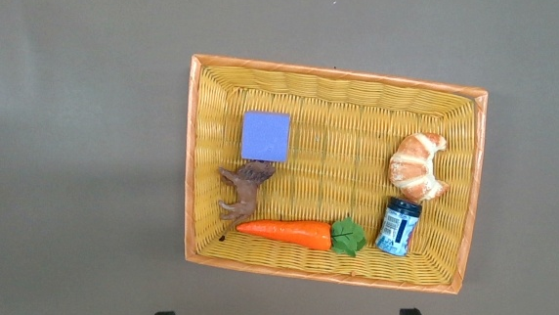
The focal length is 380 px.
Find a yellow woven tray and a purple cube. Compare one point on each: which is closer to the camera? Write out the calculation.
Yellow woven tray: at (353, 117), depth ≈ 55.3 cm
Purple cube: at (266, 129), depth ≈ 49.6 cm
Compare the depths: 49.6 < 55.3
Answer: purple cube
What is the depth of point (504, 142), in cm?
55.8
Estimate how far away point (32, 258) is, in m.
0.583
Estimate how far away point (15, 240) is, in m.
0.580
